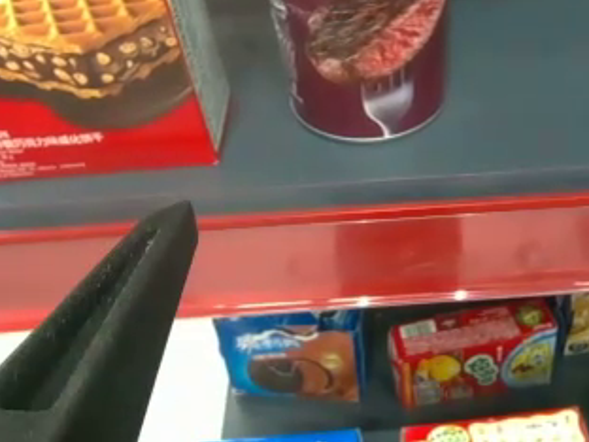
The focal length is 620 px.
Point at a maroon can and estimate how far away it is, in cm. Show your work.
Position in the image: (357, 21)
Endpoints: (278, 29), (446, 29)
Size in pixels = 446 - 278 = 168 px
True size: about 5.7 cm
Depth = focal length * true size / size in pixels = 620 * 5.7 / 168 = 21.0 cm
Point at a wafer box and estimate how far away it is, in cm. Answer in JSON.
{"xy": [48, 31], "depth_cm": 17.9}
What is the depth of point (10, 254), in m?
0.213
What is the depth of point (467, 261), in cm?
22.1
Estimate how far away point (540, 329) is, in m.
0.489
